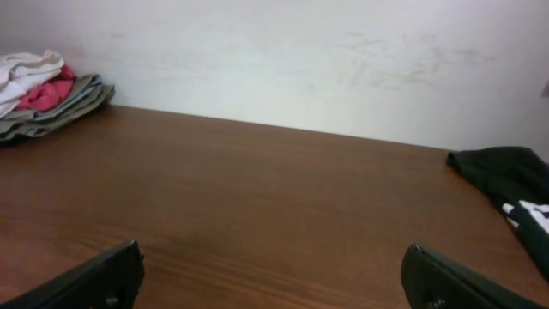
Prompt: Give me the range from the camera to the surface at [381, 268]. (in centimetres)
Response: 30.5 cm

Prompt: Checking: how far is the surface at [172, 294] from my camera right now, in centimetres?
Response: 26.8 cm

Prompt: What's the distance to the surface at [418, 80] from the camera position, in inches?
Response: 21.3 in

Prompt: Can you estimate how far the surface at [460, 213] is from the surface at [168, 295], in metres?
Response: 0.394 m

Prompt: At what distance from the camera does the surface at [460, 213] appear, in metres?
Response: 0.395 m

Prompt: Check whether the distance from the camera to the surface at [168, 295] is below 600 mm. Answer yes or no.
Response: yes

